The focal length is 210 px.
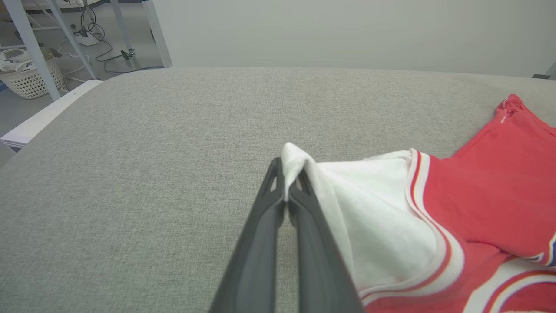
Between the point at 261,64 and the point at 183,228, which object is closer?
the point at 183,228

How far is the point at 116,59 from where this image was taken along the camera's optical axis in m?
1.31

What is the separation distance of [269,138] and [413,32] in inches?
22.49

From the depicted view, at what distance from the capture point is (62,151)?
23.6 cm

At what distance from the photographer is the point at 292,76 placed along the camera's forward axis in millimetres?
364

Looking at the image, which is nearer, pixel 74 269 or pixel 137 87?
pixel 74 269

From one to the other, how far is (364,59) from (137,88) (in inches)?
22.66

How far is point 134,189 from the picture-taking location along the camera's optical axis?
198mm

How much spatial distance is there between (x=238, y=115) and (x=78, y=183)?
0.18m

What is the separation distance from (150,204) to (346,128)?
0.731ft

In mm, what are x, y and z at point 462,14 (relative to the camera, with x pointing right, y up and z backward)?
(476, 346, -512)

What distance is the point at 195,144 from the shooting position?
0.24 meters

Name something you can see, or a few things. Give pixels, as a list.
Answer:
- basket (25, 80)

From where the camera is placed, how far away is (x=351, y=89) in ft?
1.08

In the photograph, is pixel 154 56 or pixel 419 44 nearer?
pixel 419 44

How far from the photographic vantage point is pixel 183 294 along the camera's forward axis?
14.4 centimetres

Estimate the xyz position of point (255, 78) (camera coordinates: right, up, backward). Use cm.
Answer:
(-3.6, 12.0, -35.5)

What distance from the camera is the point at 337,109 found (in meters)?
0.28
